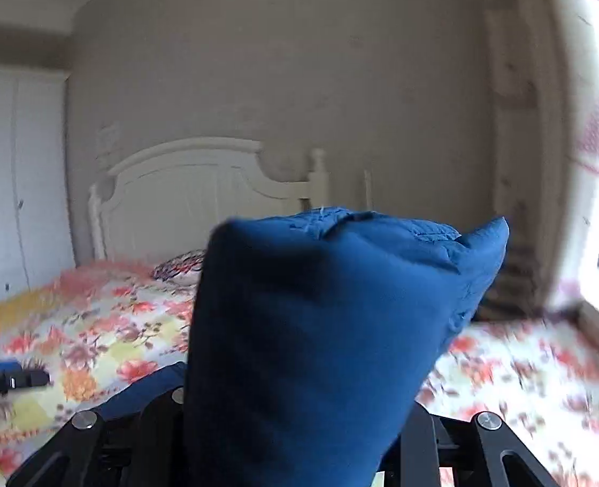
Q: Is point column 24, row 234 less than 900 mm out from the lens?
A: no
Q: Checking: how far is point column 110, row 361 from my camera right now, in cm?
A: Estimated at 45.1 cm.
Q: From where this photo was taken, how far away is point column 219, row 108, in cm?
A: Around 145.9 cm.
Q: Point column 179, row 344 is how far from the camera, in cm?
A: It's about 55.4 cm away.
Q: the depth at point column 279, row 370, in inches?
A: Roughly 2.1 in.
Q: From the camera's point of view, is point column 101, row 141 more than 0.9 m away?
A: yes
